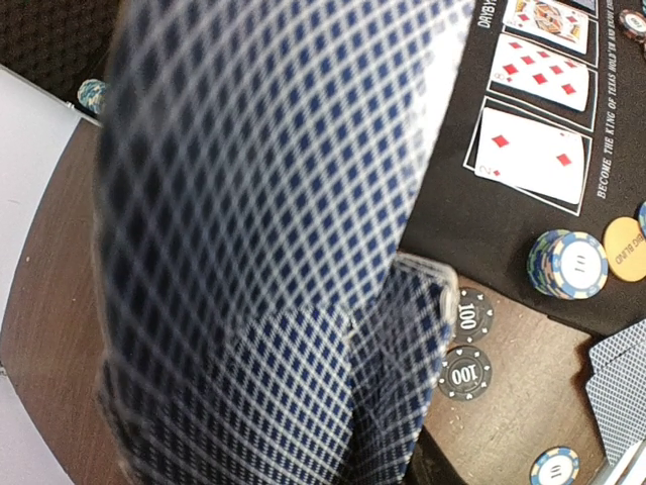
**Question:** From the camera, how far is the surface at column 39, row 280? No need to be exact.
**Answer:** about 34 cm

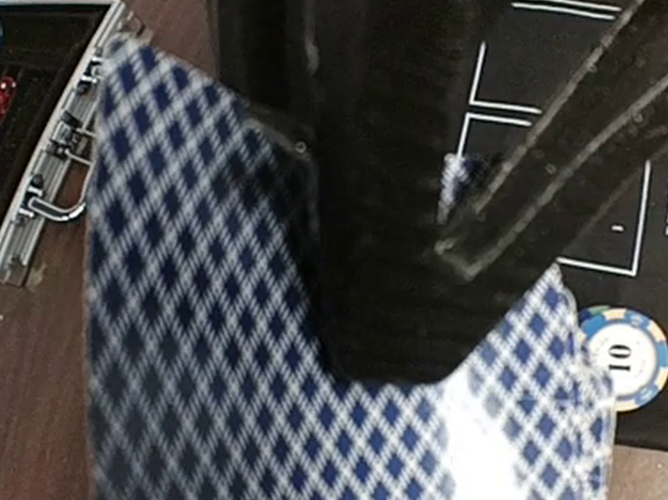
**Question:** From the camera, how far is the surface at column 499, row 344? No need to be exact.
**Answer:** about 6 cm

